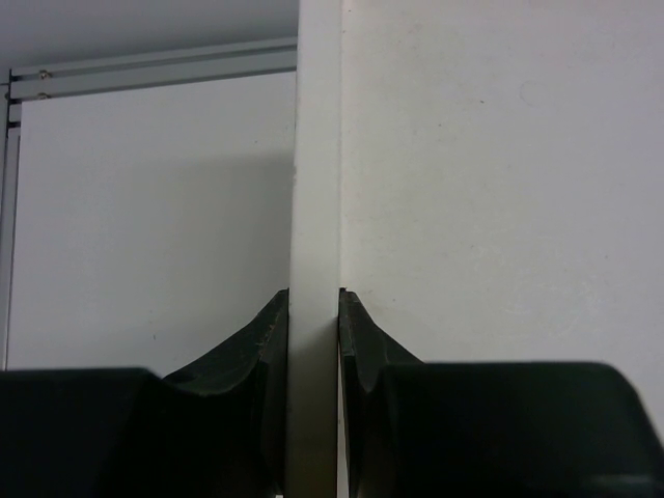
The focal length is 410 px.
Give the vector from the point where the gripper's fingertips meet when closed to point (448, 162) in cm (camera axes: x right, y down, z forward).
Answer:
(5.2, -5.4, 1.5)

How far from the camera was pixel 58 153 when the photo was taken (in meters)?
0.43

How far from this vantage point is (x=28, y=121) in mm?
444

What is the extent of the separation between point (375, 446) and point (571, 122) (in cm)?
18.1

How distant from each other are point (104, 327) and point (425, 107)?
1.225 feet

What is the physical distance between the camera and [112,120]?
1.450 feet

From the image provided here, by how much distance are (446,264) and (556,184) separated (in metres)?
0.06

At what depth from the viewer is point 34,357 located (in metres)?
0.39

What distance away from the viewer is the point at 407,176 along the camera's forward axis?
16.2 centimetres

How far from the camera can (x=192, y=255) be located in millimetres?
408

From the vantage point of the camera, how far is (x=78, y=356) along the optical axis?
389 millimetres

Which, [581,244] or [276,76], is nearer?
[581,244]

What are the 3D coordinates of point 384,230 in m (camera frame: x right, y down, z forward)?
(0.019, -0.007, 0.158)

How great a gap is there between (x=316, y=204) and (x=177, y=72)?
1.370 feet

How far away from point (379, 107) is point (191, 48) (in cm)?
40.9

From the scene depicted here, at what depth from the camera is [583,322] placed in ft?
0.50

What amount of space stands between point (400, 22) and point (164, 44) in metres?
0.41

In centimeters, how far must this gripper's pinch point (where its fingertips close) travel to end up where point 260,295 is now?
26.0

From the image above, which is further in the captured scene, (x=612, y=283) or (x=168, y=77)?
(x=168, y=77)

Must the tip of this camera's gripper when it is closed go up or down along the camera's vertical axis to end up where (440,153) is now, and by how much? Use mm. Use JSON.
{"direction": "up", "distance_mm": 57}

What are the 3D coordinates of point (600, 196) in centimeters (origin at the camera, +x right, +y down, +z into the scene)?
(10.6, -2.1, 16.2)

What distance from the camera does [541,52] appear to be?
0.570 ft

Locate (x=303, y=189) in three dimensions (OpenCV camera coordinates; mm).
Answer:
(-10, -19, 127)

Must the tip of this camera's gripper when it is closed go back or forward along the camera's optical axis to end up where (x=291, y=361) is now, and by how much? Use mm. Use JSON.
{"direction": "back", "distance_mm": 64}

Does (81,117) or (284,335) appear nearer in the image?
(284,335)

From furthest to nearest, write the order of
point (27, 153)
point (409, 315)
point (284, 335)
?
point (27, 153) → point (409, 315) → point (284, 335)

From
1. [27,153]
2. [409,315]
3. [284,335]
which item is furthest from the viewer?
[27,153]
